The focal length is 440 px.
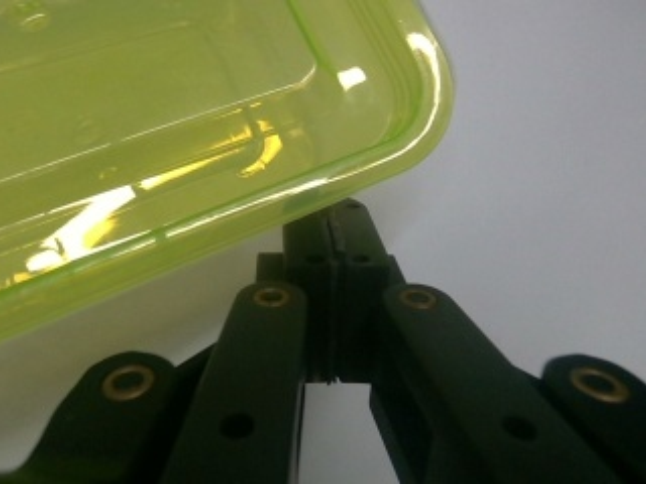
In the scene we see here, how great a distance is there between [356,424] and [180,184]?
3.25 inches

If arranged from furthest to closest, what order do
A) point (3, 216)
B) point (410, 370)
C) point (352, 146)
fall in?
point (352, 146), point (3, 216), point (410, 370)

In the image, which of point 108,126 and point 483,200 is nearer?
point 108,126

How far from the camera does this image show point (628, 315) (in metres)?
0.16

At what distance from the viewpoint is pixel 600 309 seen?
155 millimetres

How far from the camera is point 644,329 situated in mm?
158

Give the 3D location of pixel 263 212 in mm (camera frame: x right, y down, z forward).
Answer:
(-15, -7, 106)

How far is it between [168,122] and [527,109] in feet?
0.42

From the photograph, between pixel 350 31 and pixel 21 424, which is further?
pixel 350 31

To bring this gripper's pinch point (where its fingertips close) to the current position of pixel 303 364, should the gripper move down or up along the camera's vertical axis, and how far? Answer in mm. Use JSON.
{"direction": "down", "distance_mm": 24}

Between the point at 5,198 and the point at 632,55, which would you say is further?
the point at 632,55

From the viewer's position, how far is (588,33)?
0.19 meters

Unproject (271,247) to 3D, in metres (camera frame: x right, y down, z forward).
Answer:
(-0.014, 0.001, 0.116)

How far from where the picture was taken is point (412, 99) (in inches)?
6.10

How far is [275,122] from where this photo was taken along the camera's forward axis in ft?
0.44

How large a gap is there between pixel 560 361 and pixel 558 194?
113mm

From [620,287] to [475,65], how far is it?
0.309ft

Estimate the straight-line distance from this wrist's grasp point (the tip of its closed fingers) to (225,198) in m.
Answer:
0.03

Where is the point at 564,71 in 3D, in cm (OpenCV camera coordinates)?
(9.4, -6.7, 17.7)

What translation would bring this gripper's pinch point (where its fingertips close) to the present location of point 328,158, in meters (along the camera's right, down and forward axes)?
(0.005, -0.022, 0.031)

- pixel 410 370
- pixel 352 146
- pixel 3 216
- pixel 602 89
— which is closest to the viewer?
pixel 410 370

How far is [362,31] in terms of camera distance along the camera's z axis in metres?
0.16

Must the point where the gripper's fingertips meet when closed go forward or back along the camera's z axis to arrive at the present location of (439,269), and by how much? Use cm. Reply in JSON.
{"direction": "forward", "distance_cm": 3.4}

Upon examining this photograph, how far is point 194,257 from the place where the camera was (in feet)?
0.35

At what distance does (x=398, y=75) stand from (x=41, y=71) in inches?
4.54

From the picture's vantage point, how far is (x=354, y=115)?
147mm

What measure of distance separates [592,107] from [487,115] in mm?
48
